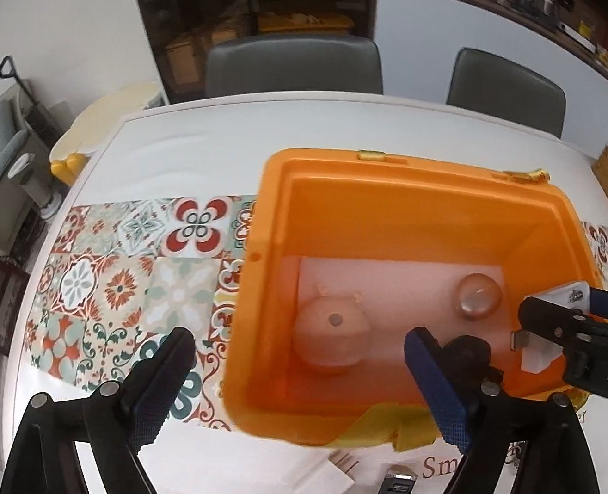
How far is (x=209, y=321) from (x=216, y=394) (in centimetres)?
8.0

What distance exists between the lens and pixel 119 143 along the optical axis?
49.0 cm

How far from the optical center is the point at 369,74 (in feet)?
1.669

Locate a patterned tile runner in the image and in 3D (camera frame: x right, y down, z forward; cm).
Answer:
[118,281], at (-24.7, 4.5, 31.9)

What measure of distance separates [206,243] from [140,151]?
0.942 ft

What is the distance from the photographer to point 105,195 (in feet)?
1.329

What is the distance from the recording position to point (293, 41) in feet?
1.586

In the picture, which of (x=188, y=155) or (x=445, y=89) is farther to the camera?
(x=445, y=89)

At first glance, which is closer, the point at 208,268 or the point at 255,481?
the point at 255,481

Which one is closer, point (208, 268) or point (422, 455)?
point (422, 455)

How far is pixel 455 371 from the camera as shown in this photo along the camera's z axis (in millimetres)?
77

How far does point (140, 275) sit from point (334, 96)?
18.98 inches

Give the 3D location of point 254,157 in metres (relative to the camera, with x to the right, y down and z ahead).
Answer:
(-0.078, -0.140, 0.427)

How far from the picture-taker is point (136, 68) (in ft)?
3.638

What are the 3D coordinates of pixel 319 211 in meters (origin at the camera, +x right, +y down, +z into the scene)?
(0.014, -0.031, 0.247)

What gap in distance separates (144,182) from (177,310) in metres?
0.246

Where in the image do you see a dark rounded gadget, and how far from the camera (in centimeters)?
[468,355], 22.4 centimeters

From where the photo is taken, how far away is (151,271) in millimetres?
326

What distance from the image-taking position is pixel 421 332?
4.05 inches

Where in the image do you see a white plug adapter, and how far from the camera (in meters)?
[326,478], 0.188 meters

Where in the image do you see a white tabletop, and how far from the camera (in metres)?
[191,155], 0.440 metres
